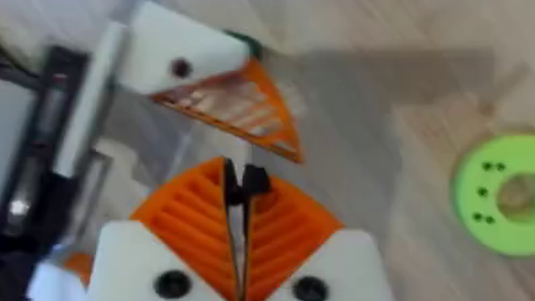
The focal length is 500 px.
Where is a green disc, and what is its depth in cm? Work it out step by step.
Pixel: (528, 231)
Edges: (520, 134), (520, 255)
Size in the image = 255 - 134 = 121 px
Physical size ≈ 8.9 cm
Depth = focal length × physical size / size in the image = 500 × 8.9 / 121 = 36.8 cm
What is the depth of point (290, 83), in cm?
38.6
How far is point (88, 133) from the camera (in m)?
0.21
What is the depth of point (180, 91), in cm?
23.2
